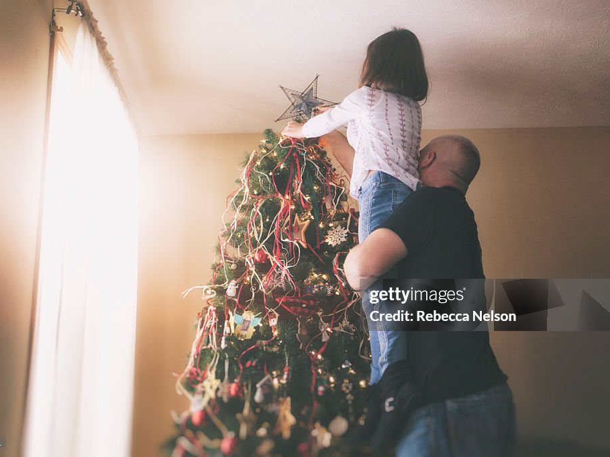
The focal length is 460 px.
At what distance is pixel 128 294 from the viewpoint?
181cm

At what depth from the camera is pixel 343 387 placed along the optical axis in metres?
1.41

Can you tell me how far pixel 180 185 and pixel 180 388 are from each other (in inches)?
35.8

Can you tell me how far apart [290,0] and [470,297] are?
3.83 ft

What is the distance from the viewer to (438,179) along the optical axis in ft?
4.99

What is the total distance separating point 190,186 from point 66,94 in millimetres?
666

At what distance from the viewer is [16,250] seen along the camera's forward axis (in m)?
1.21

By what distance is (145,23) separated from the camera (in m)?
1.63

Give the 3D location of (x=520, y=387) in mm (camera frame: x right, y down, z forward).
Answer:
(889, 659, 1916)

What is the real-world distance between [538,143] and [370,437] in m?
1.50

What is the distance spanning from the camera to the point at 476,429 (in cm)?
132

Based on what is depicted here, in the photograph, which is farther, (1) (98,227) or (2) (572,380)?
(2) (572,380)

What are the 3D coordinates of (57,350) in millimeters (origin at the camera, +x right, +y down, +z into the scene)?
(-694, 343, 1264)

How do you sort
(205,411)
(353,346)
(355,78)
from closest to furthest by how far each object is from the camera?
(205,411)
(353,346)
(355,78)

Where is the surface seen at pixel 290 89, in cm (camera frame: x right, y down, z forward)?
(-6, -58, 189)

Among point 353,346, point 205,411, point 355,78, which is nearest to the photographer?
point 205,411

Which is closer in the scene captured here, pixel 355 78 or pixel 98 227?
pixel 98 227

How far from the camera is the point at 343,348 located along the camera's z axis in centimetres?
150

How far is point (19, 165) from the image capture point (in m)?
1.21

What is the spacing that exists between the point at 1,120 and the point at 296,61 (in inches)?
42.2

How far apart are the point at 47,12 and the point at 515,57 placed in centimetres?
166

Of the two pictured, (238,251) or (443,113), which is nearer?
(238,251)

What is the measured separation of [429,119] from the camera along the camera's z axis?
2006 millimetres
